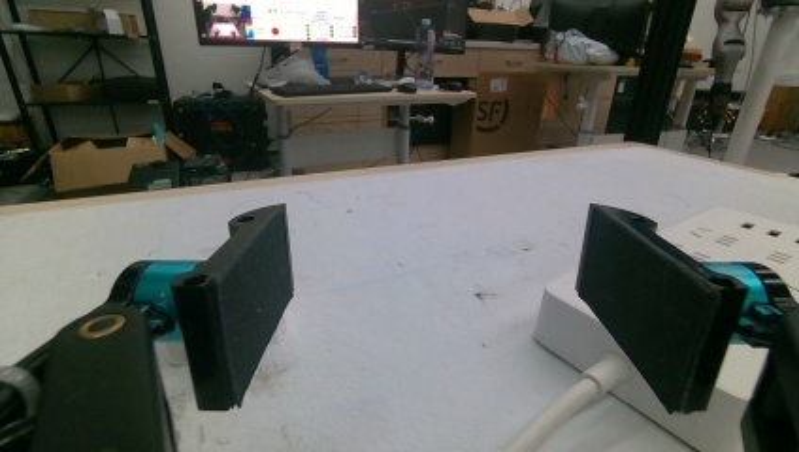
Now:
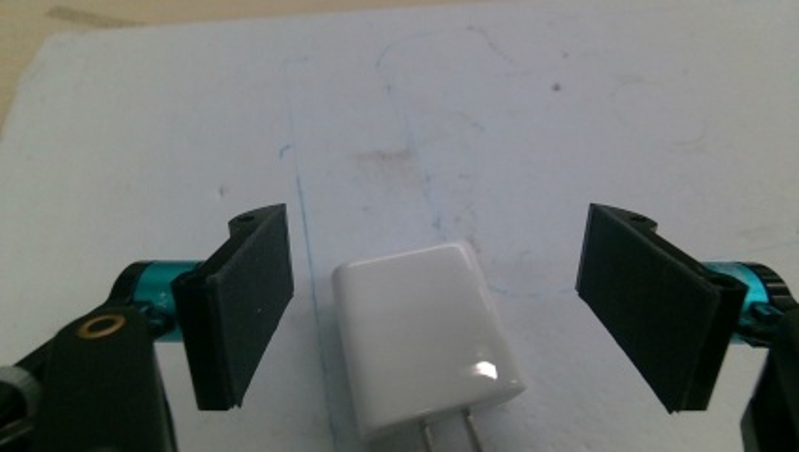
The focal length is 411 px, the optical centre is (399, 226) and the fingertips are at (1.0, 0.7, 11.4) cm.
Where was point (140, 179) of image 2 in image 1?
[34, 278]
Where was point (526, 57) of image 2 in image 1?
[332, 201]
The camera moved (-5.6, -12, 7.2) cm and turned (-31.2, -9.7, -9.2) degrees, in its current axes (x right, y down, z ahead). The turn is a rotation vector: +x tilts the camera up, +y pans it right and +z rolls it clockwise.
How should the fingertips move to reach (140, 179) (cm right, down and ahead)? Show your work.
Match in image 1: (34, 278)
Lens distortion: small
Corrected for the turn = (34, 278) rotated by (31.2, 9.7, 9.2) degrees = (125, -4)
Shift in y = -4 - 179 = -183 px
Pixels from centre = -4 - 226 = -230 px
Depth = (focal length × move down - pixels from centre × move ahead) / shift = (411 × (-12) - (-230) × 7.2) / (-183) = (-4932 - (-1656)) / (-183) = -3276 / (-183) = 17.9 cm
Right of the camera = (x - centre x) × depth / focal length = (140 - 399) × 17.9 / 411 = -11.3 cm
Down from the camera = (y - centre y) × depth / focal length = (179 - 226) × 17.9 / 411 = -2.0 cm
Offset = (right, down, depth) - fingertips = (-11.3, -2.0, 17.9) - (1.0, 0.7, 11.4) = (-12.3, -2.7, 6.5) cm
If I closed now, would that point be between the fingertips? no
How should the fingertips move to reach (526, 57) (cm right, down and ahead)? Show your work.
Match in image 1: (332, 201)
Lens distortion: small
Corrected for the turn = (332, 201) rotated by (31.2, 9.7, 9.2) degrees = (424, -63)
Shift in y = -63 - 57 = -120 px
Pixels from centre = -63 - 226 = -289 px
Depth = (focal length × move down - pixels from centre × move ahead) / shift = (411 × (-12) - (-289) × 7.2) / (-120) = (-4932 - (-2080.8)) / (-120) = -2851.2 / (-120) = 23.8 cm
Right of the camera = (x - centre x) × depth / focal length = (526 - 399) × 23.8 / 411 = 7.4 cm
Down from the camera = (y - centre y) × depth / focal length = (57 - 226) × 23.8 / 411 = -9.8 cm
Offset = (right, down, depth) - fingertips = (7.4, -9.8, 23.8) - (1.0, 0.7, 11.4) = (6.4, -10.5, 12.4) cm
If I closed now, would that point be between the fingertips? no
